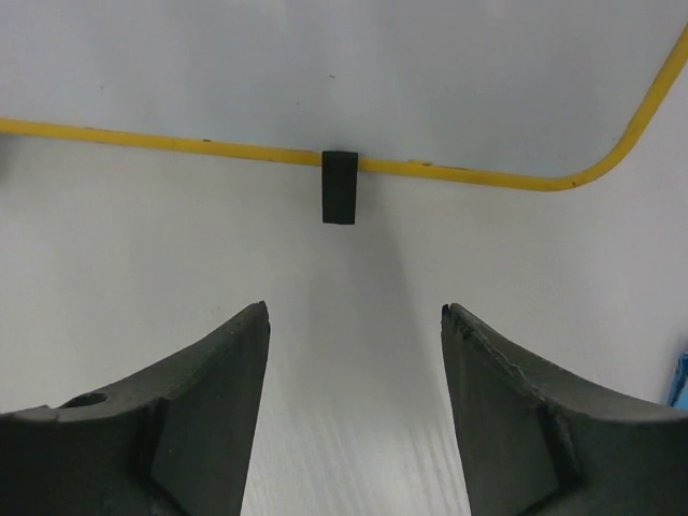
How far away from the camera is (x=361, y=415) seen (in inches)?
7.58

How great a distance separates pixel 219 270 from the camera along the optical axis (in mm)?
199

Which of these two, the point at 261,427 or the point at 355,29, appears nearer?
the point at 355,29

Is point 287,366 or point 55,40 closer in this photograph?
point 55,40

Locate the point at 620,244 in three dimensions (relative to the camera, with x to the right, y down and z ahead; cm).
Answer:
(12.4, -0.6, 20.3)

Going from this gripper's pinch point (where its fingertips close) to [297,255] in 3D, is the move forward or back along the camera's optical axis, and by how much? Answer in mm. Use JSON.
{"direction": "forward", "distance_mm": 51}

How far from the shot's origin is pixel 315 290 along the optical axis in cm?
19.8

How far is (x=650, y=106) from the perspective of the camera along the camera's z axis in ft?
0.490

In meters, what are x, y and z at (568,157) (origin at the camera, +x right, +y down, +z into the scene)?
(0.082, -0.037, 0.167)

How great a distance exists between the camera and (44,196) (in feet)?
0.661

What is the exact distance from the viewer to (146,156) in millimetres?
204

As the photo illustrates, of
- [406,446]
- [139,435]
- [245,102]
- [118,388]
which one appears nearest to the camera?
[139,435]

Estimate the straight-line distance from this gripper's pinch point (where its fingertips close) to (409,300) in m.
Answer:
0.055

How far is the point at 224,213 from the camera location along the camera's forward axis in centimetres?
20.2

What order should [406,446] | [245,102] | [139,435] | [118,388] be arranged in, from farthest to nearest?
[406,446]
[245,102]
[118,388]
[139,435]

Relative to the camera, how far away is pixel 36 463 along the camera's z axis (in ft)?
0.157

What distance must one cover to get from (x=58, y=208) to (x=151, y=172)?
0.041 metres

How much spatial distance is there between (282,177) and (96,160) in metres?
0.081

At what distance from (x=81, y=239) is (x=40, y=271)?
0.021 meters

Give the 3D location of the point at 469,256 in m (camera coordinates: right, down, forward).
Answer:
(0.055, -0.001, 0.201)

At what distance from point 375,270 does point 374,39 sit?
0.093 metres

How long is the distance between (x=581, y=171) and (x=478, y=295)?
64 mm

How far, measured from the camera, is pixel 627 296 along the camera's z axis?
0.200 meters

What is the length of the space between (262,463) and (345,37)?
16.3 cm

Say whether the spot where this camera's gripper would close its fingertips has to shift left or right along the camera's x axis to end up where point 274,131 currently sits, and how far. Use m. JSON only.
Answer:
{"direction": "left", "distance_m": 0.028}

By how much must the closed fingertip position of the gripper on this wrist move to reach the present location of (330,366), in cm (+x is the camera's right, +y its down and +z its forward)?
(-0.9, 2.8, 4.5)

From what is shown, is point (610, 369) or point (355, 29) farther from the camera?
point (610, 369)
